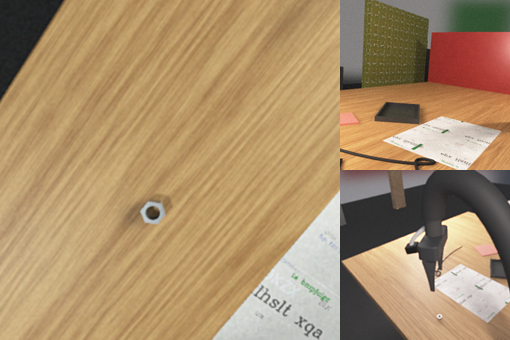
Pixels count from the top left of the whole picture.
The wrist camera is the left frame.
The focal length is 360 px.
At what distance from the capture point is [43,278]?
0.280 m

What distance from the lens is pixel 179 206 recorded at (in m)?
0.267

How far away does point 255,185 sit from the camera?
0.863 feet

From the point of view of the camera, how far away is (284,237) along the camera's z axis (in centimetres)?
26.9

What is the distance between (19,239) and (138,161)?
0.365 feet

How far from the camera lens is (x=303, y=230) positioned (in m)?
0.268

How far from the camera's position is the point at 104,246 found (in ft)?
0.899

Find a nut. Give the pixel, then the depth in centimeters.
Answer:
(148,217), 26.4 centimeters

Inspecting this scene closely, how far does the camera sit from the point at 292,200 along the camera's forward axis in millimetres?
264

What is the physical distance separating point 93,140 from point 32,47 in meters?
0.744

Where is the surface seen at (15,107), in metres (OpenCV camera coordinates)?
(-0.109, -0.043, 0.258)

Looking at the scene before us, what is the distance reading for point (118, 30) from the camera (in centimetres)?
24.8

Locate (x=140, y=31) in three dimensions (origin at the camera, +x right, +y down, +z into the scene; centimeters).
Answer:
(-1.9, -9.2, 24.8)
